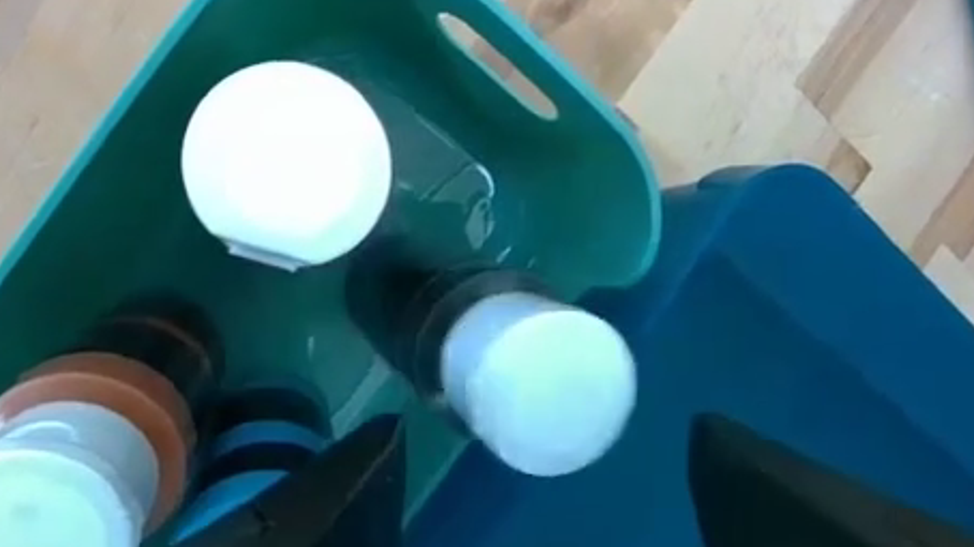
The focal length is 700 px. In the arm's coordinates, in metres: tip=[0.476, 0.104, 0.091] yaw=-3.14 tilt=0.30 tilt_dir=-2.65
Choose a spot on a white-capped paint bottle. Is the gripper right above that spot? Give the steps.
White-capped paint bottle: pixel (533, 380)
Spot straight below the gripper: (433, 313)
Offset right in the picture ≈ -0.005 m (measured in the arm's xy plane; from this camera angle, the point appears right of the landing spot)
Offset up in the picture ≈ 0.011 m (measured in the arm's xy plane; from this camera angle, the point appears below the landing spot)
Picture right, in the arm's axes = (cos(yaw), sin(yaw)) = (cos(-3.14), sin(-3.14)) = (-1.000, -0.002)
Picture up, in the arm's axes = (-sin(yaw), cos(yaw)) = (0.002, -1.000)
Move = offset right × picture right + offset up × picture up = -0.005 × (-1.000, -0.002) + 0.011 × (0.002, -1.000) = (0.005, -0.011) m
Target = tip + move = (0.476, 0.104) + (0.005, -0.011) = (0.481, 0.093) m
Length of the move = √(0.005² + (-0.011)²) = 0.012 m
Lined up (within 0.02 m)? 0.012 < 0.02, so yes
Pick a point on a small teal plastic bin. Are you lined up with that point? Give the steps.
Small teal plastic bin: pixel (561, 181)
Spot straight below the gripper: (433, 313)
Offset right in the picture ≈ 0.028 m
Offset up in the picture ≈ 0.039 m
Picture right, in the arm's axes = (cos(yaw), sin(yaw)) = (cos(-3.14), sin(-3.14)) = (-1.000, -0.002)
Picture up, in the arm's axes = (-sin(yaw), cos(yaw)) = (0.002, -1.000)
Move = offset right × picture right + offset up × picture up = 0.028 × (-1.000, -0.002) + 0.039 × (0.002, -1.000) = (-0.028, -0.039) m
Target = tip + move = (0.476, 0.104) + (-0.028, -0.039) = (0.448, 0.065) m
Length of the move = √((-0.028)² + (-0.039)²) = 0.048 m
Lined up (within 0.02 m)? 0.048 ≥ 0.02, so no
